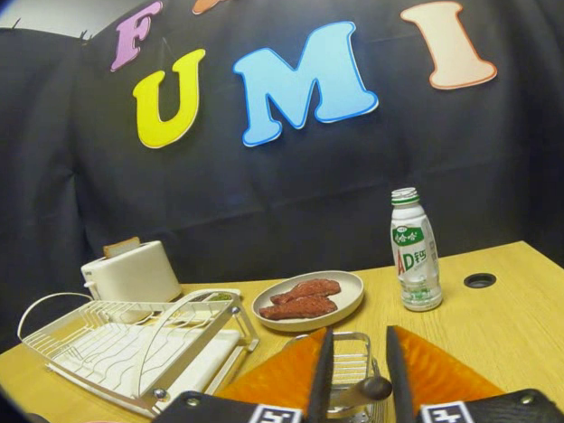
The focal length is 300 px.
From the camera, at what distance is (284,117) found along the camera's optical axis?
2.253ft

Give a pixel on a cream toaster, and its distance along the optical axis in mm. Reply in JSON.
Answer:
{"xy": [133, 273], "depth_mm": 608}

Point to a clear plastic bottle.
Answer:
(415, 250)

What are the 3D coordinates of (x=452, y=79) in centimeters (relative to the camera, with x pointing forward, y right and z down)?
(51.5, 35.4, -34.7)

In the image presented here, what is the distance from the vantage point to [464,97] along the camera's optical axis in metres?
0.512

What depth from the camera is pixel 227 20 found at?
730mm

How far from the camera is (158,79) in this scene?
2.735ft

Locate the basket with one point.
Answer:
(354,402)

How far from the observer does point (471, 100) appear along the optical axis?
0.507m

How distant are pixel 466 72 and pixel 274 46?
1.614 feet

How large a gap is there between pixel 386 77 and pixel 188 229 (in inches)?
27.00

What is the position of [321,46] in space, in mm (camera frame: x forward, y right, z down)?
(627, 68, -468)

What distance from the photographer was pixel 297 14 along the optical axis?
64.4cm

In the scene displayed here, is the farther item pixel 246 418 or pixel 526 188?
pixel 526 188

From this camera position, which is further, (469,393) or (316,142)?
(316,142)

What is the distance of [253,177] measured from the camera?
73.6cm

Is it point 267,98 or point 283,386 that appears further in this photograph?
point 267,98

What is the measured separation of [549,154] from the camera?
0.448 metres

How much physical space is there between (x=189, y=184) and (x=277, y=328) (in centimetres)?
54.3

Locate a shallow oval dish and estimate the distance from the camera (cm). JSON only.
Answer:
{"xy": [309, 299], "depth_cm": 49.6}

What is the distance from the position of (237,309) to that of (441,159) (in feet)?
1.696

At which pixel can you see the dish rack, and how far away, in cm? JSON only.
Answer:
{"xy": [137, 348], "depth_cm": 43.3}
